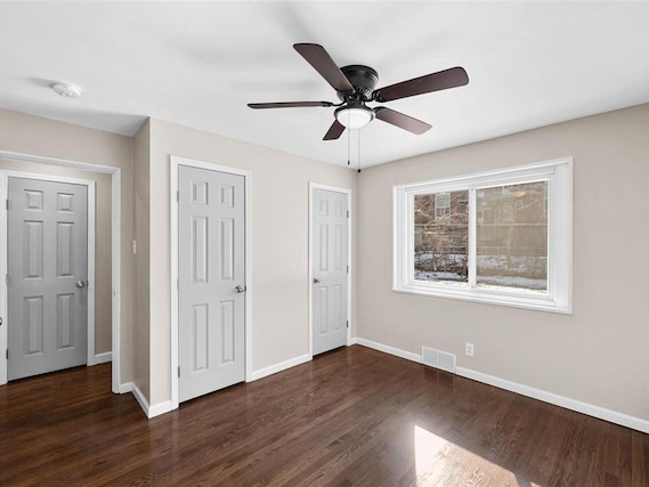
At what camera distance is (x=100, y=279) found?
3774 millimetres

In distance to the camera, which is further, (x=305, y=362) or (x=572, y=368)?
(x=305, y=362)

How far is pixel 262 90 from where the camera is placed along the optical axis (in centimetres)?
214

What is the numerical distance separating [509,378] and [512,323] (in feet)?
1.72

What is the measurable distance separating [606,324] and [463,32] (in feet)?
7.97

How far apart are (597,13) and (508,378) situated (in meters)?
2.84

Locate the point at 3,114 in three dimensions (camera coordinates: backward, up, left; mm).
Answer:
(-2486, 964, 2386)

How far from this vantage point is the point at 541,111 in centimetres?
238

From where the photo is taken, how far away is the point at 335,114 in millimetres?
1897

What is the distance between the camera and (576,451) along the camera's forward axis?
205 cm

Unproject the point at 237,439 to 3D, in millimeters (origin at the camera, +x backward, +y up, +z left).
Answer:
(-2301, -1409, 615)

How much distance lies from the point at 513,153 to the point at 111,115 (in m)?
3.50

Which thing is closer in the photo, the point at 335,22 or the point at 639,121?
the point at 335,22

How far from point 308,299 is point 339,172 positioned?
1.69 m

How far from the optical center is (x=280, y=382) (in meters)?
3.22

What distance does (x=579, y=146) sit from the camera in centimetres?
249

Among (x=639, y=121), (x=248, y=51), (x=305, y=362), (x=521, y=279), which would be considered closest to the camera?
(x=248, y=51)

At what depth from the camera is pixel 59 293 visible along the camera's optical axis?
357cm

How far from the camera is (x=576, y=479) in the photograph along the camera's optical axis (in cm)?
181

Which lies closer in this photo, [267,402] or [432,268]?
[267,402]

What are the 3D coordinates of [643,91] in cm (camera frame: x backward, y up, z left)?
(-202, 103, -216)

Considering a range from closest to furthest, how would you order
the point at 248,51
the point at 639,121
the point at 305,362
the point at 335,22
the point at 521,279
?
1. the point at 335,22
2. the point at 248,51
3. the point at 639,121
4. the point at 521,279
5. the point at 305,362

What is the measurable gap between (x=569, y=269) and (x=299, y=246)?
2.63 meters
